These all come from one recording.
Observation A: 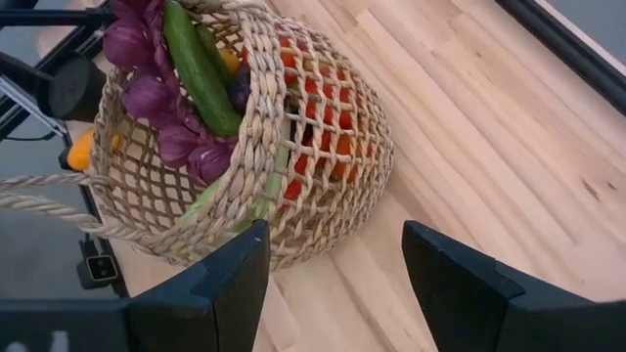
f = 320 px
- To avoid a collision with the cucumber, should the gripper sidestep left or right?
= right
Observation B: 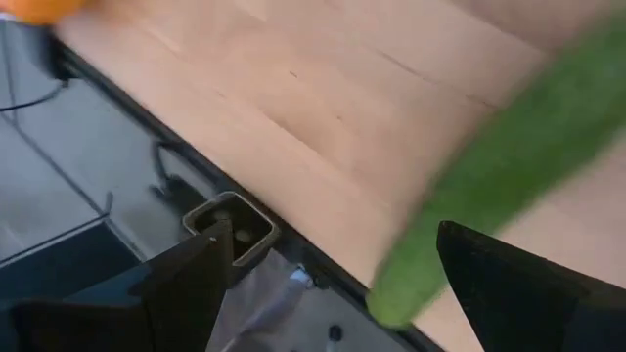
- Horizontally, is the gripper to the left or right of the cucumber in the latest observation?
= left
